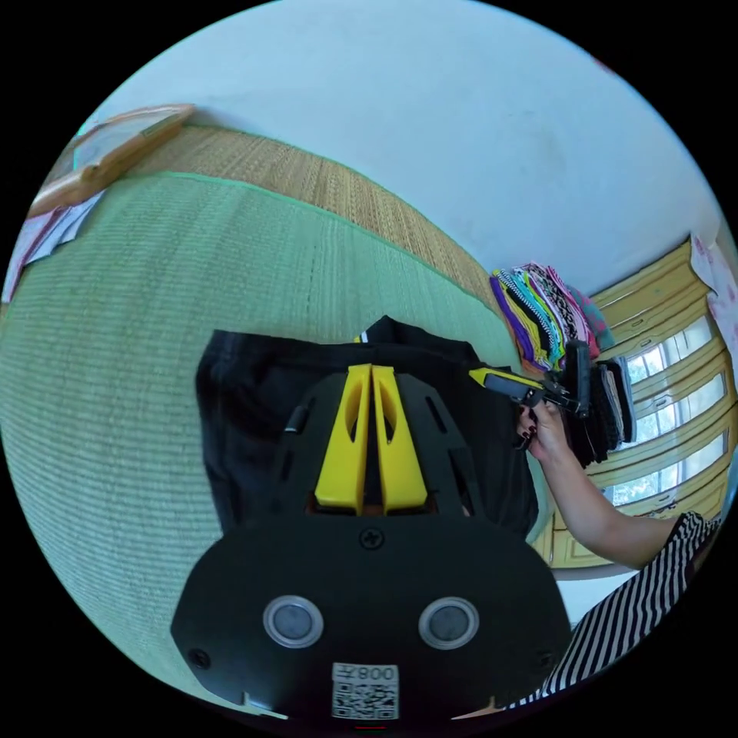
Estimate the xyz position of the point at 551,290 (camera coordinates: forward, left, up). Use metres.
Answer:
(0.658, -0.729, 0.338)

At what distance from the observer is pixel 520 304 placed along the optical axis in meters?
0.740

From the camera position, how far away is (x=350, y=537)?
47 millimetres

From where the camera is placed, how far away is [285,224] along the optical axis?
274mm

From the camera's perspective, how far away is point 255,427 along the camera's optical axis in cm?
16.0

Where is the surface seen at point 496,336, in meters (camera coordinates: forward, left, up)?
(0.638, -0.407, 0.121)

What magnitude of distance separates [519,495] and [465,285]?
0.615 metres

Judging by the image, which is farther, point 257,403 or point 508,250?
point 508,250

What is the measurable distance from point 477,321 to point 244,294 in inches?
22.38

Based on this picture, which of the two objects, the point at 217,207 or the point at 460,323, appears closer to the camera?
the point at 217,207

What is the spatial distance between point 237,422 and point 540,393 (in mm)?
374

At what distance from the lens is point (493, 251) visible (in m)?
0.803

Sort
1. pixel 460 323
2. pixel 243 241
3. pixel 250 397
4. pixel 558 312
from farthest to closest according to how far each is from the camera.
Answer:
1. pixel 558 312
2. pixel 460 323
3. pixel 243 241
4. pixel 250 397

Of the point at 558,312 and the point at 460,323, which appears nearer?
the point at 460,323

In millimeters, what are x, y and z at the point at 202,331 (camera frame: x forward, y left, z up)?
(173, 171, 41)

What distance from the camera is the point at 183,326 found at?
0.531 feet

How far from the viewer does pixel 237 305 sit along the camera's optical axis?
0.201 meters

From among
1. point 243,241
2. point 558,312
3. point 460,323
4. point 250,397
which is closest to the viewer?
point 250,397

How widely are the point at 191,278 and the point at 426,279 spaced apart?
440 mm

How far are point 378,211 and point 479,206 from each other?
18.21 inches

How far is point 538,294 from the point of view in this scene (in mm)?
689

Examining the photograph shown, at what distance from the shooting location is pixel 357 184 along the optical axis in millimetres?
441
